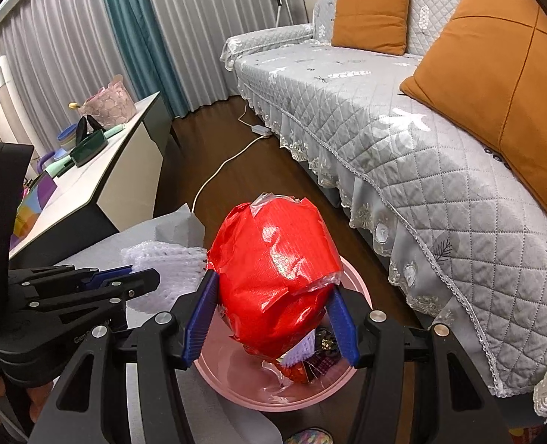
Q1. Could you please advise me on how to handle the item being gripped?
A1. Please hold it gently but securely, since its thin plastic covering could tear or slip if squeezed or pulled too hard.

Q2. How far is the point at (172, 264) away from the surface at (112, 234) (cm)? A rough figure will do.
A2. Approximately 35 cm

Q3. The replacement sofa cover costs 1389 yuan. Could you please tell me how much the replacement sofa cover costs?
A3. The replacement sofa cover costs 1389 yuan.

Q4. Quick one: how much further out is the surface at (211, 81) than the point at (172, 264) (cm)? A rough figure will do.
A4. Approximately 159 cm

Q5. How far does the surface at (237, 103) lie from the point of view of this shot (cm)? A rough figure will do.
A5. Approximately 179 cm

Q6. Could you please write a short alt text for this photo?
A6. A robotic gripper holds a shiny red plastic package over a pink basin beside a quilted sofa.

Q7. What distance separates the surface at (112, 234) from the camera (cm)? A rough figure will do.
A7. Approximately 41 cm

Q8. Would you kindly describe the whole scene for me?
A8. A black gripper with blue fingertips is holding a red plastic package above a pink basin in a living room. A sofa with a pale grey quilted cover and orange-brown cushions runs along the right side, and a table with assorted items stands on the left. Grey and teal curtains hang in the background above a dark wooden floor.

